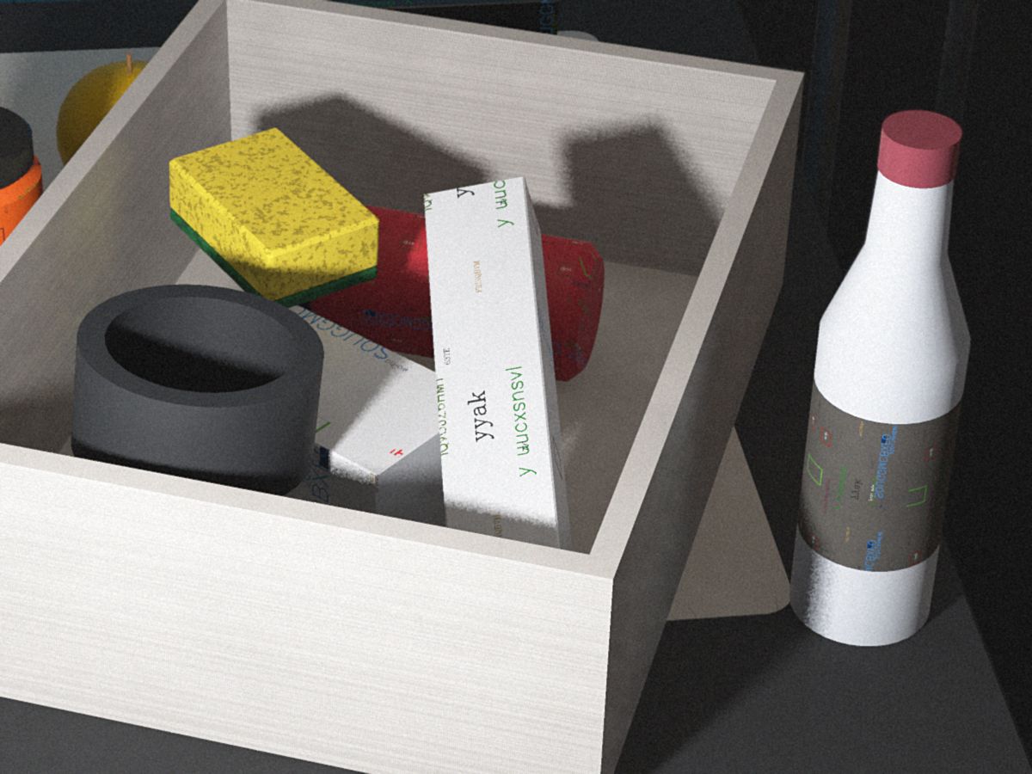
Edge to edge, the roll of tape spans 10 cm.
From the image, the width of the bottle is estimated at 6 cm.
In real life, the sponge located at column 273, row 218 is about 10 cm long.
